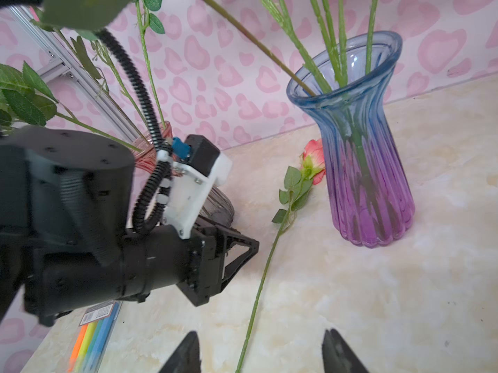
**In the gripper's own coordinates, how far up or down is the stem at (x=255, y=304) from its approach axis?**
188 mm down

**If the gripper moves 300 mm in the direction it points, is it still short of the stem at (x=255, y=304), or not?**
no

